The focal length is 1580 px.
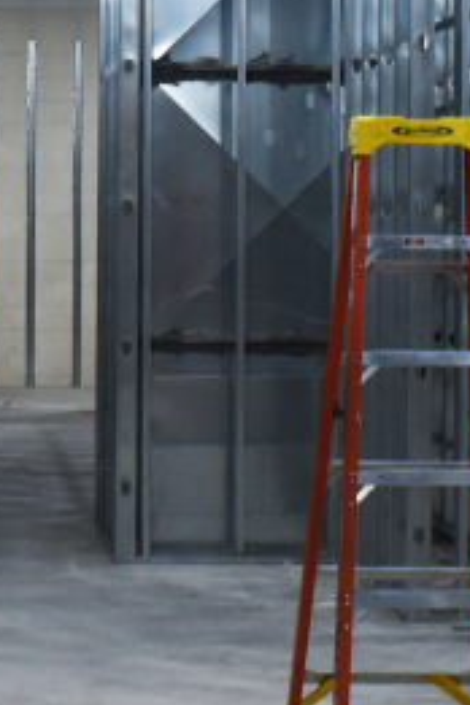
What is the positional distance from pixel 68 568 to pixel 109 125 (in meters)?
2.51

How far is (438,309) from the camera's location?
8841mm

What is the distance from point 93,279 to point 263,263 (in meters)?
11.2

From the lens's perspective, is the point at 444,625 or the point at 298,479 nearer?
the point at 444,625

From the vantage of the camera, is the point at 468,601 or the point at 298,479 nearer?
the point at 468,601

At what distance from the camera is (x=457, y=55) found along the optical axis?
22.6 feet

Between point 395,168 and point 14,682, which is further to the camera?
point 395,168

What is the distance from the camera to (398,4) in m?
7.50

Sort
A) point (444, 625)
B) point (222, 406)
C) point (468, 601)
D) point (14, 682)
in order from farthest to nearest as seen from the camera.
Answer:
1. point (222, 406)
2. point (444, 625)
3. point (14, 682)
4. point (468, 601)

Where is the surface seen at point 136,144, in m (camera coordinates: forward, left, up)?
(8.51, 0.53, 1.12)

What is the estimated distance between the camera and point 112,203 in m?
8.92

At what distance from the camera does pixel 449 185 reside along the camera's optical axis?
7370 millimetres

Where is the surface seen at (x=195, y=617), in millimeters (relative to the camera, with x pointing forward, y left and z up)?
(7398, 184, -1222)

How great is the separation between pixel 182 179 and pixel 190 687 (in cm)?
331

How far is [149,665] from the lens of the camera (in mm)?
6496

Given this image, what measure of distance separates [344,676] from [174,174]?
4.50m

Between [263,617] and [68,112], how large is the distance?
13527mm

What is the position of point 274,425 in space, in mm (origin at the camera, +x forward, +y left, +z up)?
(8760, -213, -398)

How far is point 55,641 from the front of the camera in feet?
22.6

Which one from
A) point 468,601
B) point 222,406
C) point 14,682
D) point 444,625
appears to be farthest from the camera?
point 222,406

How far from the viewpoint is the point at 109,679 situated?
6283 millimetres

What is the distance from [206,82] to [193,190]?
59 cm

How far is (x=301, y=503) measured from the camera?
8808 millimetres
